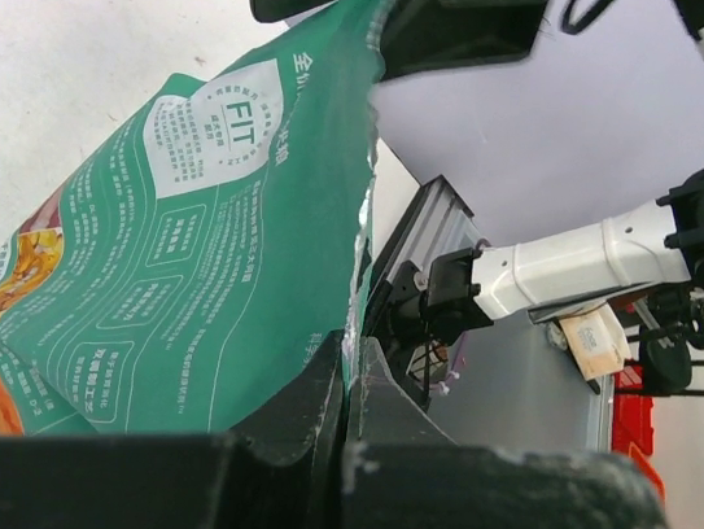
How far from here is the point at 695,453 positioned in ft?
7.532

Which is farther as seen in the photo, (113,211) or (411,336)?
(411,336)

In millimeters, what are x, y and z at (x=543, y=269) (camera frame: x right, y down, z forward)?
(184, 4, 482)

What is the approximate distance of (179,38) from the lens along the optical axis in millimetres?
589

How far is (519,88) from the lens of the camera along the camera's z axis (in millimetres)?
695

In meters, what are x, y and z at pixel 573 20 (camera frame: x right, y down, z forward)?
(0.267, -0.294, 0.610)

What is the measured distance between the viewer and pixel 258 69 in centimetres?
23.5

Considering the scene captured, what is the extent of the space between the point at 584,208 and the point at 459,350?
0.300 meters

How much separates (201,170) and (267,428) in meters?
0.190

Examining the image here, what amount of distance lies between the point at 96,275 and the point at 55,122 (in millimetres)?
286

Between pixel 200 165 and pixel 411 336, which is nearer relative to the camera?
pixel 200 165

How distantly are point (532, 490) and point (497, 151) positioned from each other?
78.7 centimetres

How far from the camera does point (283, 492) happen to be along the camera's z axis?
1.75 inches

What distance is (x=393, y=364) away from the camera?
1.998 ft

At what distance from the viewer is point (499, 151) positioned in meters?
0.766

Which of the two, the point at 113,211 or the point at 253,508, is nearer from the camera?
the point at 253,508

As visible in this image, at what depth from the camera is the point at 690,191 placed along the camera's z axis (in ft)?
1.365

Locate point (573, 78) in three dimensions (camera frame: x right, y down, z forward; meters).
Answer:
(0.289, -0.242, 0.660)

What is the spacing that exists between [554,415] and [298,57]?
792 millimetres

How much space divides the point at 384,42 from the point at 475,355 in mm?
632

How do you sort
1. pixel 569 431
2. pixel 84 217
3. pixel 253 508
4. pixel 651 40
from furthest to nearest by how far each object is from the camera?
1. pixel 569 431
2. pixel 651 40
3. pixel 84 217
4. pixel 253 508

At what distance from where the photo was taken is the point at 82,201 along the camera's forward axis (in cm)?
27.4

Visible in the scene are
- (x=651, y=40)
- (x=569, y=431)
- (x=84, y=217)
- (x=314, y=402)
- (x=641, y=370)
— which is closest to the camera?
(x=314, y=402)
